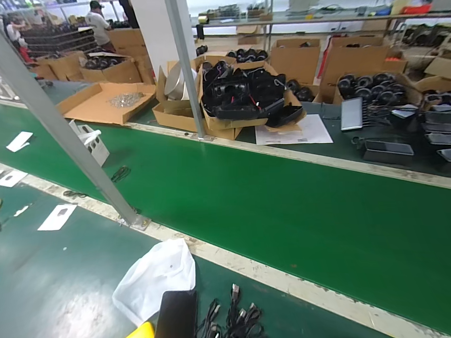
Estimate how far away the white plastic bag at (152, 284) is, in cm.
43.7
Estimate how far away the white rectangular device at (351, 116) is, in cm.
77.2
